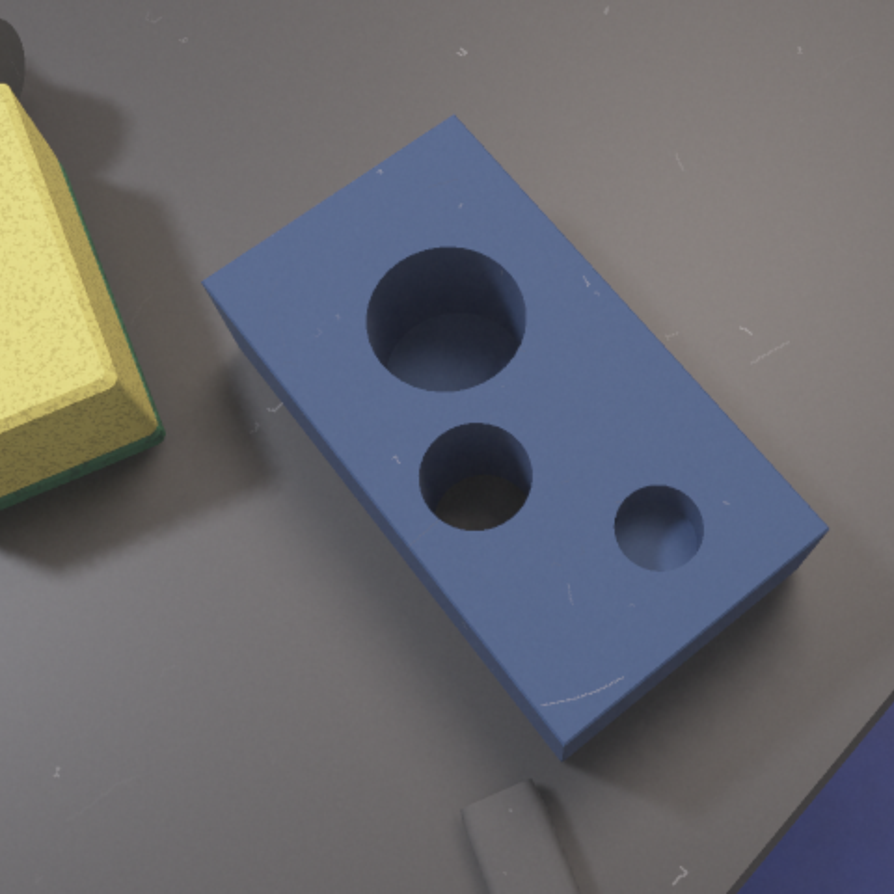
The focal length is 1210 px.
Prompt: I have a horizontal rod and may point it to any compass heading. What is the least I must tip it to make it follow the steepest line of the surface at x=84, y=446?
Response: 90°.

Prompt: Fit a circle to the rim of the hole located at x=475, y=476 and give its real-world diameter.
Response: 25 mm.

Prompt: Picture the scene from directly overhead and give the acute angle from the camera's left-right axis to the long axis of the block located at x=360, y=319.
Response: 53°.

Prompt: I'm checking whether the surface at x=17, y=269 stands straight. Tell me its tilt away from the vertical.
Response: 90°.

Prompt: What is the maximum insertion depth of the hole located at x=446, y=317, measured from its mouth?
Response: 35 mm.

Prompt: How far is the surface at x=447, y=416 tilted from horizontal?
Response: 1°.

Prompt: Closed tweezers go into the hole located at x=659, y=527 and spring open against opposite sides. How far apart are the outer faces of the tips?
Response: 19 mm.

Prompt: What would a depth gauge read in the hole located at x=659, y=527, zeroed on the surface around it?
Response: 13 mm.

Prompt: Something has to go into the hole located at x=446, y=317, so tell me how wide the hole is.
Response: 37 mm.

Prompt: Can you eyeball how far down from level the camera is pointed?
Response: 70°.

